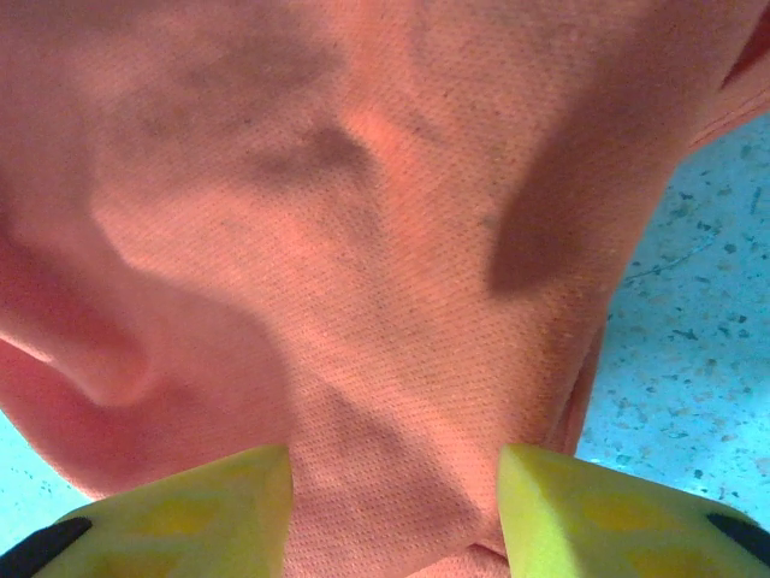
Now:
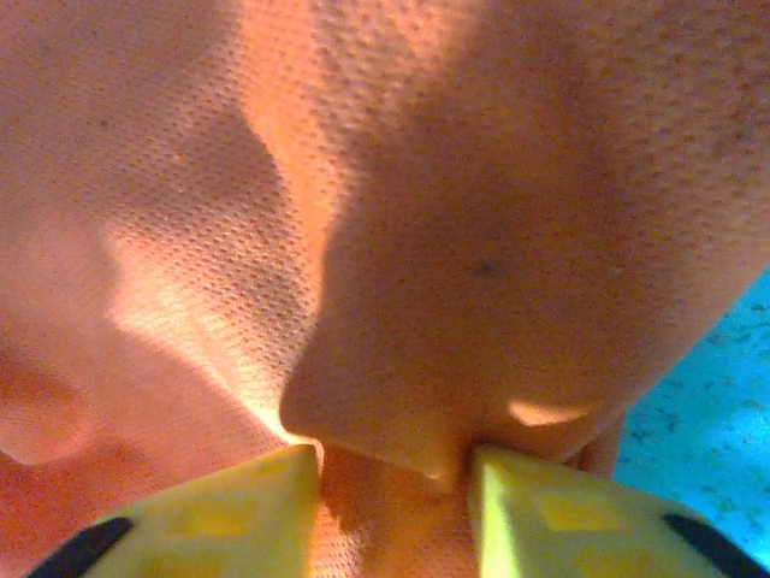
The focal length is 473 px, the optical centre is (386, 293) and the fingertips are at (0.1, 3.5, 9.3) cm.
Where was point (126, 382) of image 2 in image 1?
[198, 338]
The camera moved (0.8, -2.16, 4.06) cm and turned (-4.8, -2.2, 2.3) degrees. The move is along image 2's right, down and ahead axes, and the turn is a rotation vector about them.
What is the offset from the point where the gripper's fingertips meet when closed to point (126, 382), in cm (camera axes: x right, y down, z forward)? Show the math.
Same point in image 1: (198, 338)
Lens distortion: small
With the camera's turn undone = (198, 338) rotated by (4.8, 2.2, -2.3) degrees = (221, 305)
Parallax in x = 221 - 126 = 95 px
Pixels from centre = 221 - 386 = -165 px
Depth = (focal length × move right - pixels from centre × move ahead) / parallax = (473 × 0.8 - (-165) × 4.06) / 95 = (378.4 - (-669.9)) / 95 = 1048.3 / 95 = 11.0 cm
Right of the camera = (x - centre x) × depth / focal length = (126 - 386) × 11.0 / 473 = -6.0 cm
Down from the camera = (y - centre y) × depth / focal length = (382 - 293) × 11.0 / 473 = 2.1 cm
From the fingertips = (right, down, depth) - fingertips = (-6.0, 2.1, 11.0) - (0.1, 3.5, 9.3) = (-6.1, -1.4, 1.7) cm
Between the fingers? no
